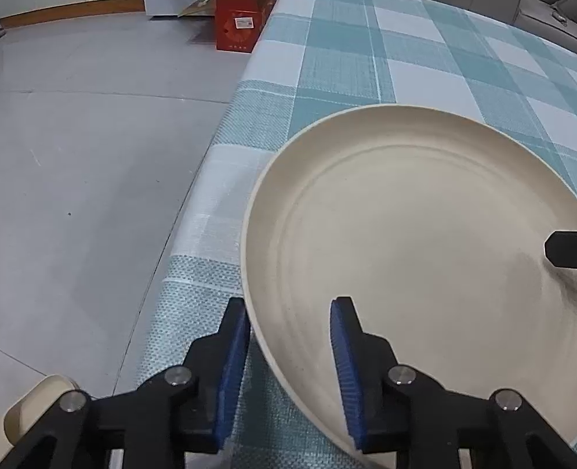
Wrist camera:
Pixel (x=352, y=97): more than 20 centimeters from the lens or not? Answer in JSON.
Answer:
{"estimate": true}
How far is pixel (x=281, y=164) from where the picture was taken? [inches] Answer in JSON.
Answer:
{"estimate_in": 6.3}
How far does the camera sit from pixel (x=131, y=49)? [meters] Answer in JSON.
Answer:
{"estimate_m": 1.148}
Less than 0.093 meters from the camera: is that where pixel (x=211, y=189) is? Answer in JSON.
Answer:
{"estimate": false}
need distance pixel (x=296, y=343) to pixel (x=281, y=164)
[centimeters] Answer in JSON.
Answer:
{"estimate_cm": 7.9}
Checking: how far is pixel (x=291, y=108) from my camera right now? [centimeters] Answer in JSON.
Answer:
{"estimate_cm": 22.6}
